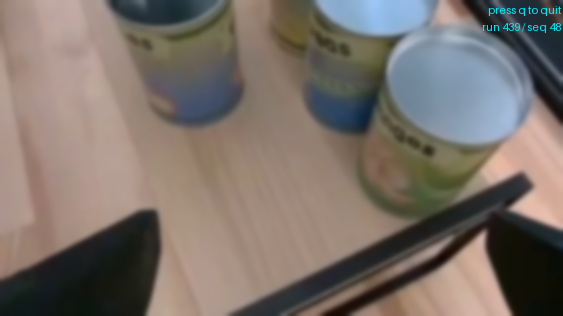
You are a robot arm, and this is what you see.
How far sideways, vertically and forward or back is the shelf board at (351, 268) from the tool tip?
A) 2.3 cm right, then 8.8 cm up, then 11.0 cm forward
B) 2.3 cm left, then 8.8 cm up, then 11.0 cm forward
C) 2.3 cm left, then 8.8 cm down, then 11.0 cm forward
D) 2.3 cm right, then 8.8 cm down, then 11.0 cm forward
D
